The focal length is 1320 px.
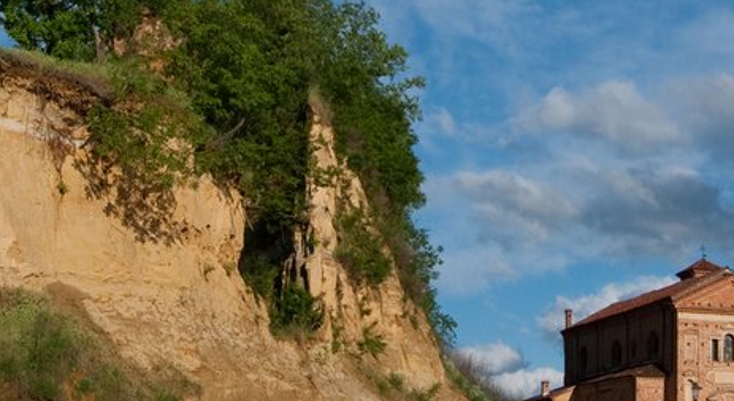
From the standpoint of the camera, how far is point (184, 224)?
34036 mm

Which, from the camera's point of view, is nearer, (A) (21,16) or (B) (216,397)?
(B) (216,397)

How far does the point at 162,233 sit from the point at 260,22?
885 centimetres

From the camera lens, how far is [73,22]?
122ft

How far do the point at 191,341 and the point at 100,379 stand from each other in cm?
398

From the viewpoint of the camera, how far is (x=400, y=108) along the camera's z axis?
46.6m

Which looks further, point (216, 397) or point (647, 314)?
point (647, 314)

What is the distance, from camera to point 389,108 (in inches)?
1819

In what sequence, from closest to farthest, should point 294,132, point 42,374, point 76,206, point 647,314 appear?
point 42,374
point 76,206
point 294,132
point 647,314

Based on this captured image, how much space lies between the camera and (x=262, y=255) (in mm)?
41366

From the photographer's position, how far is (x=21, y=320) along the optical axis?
27985 millimetres

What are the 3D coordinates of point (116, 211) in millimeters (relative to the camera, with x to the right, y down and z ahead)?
(-6063, 259, 32514)

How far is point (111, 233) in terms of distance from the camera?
106 feet

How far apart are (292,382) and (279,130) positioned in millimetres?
8629

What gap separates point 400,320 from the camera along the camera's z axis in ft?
141

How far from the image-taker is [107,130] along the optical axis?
3205cm

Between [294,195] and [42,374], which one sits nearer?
[42,374]

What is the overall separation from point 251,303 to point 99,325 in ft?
22.6

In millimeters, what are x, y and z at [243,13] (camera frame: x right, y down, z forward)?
(-3611, -5494, 38805)

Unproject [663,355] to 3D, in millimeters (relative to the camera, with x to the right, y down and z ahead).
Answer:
(16440, 8624, 72293)

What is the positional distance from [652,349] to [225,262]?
144ft

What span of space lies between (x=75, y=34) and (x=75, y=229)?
791cm

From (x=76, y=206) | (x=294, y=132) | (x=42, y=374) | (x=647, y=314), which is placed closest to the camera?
(x=42, y=374)
